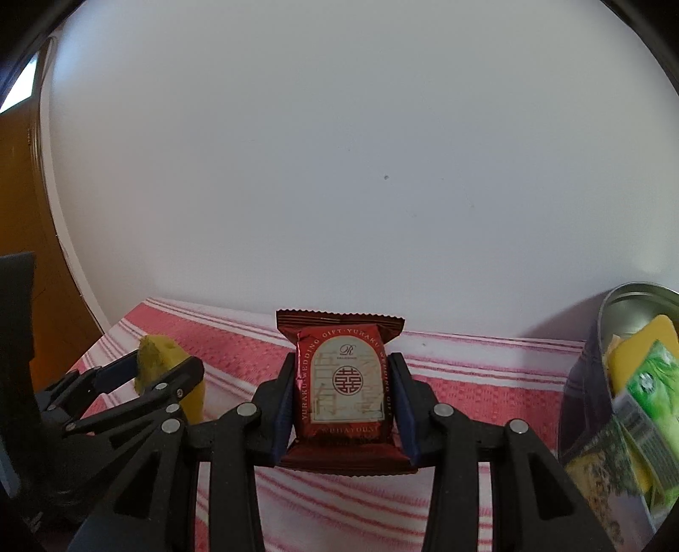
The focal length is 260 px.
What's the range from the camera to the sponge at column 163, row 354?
171 mm
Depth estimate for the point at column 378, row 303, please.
309 mm
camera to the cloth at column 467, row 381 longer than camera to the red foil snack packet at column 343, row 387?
yes
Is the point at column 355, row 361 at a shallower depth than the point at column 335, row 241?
yes
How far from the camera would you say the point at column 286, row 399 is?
83 mm
